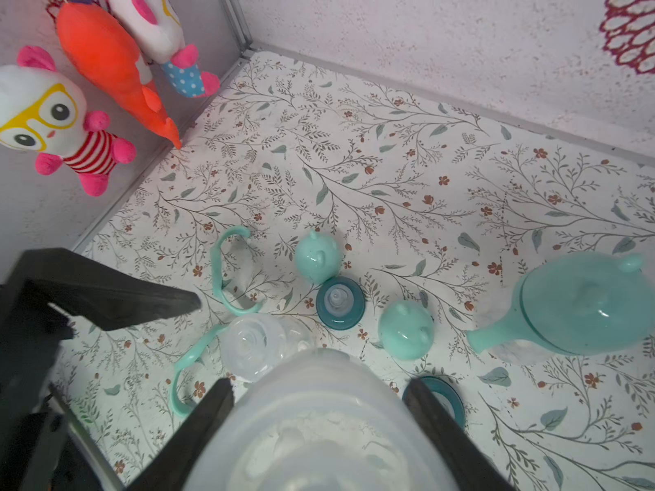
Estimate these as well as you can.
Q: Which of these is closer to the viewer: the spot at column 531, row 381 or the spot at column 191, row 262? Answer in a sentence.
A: Weighing the spot at column 531, row 381 against the spot at column 191, row 262 for camera distance, the nearer is the spot at column 531, row 381.
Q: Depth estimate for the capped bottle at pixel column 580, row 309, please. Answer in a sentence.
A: From the look of it, the capped bottle at pixel column 580, row 309 is 19.3 cm from the camera.
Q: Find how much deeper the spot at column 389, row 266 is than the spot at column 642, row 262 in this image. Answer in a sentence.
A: Behind the spot at column 642, row 262, at a greater camera distance, sits the spot at column 389, row 266, by 21.8 cm.
